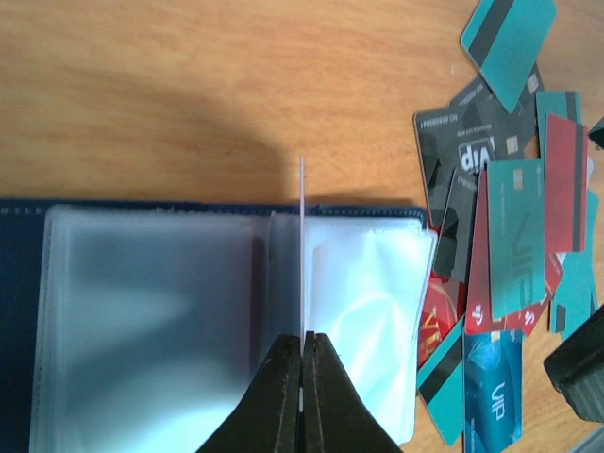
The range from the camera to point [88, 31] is 102 millimeters.
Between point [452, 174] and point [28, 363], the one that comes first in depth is point [28, 363].
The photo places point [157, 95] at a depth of 112 millimeters.
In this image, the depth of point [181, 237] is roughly 120 millimeters.
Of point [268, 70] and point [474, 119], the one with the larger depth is point [474, 119].
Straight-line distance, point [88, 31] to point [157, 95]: 24 millimeters.
